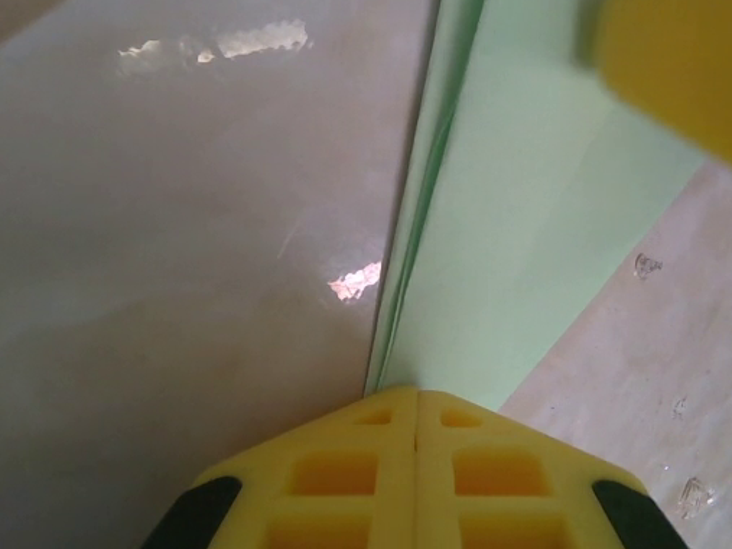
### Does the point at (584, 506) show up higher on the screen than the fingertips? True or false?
False

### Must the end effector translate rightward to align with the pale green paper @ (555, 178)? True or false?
True

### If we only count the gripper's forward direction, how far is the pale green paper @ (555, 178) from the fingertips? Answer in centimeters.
2.8

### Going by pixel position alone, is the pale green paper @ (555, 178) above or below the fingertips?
Above

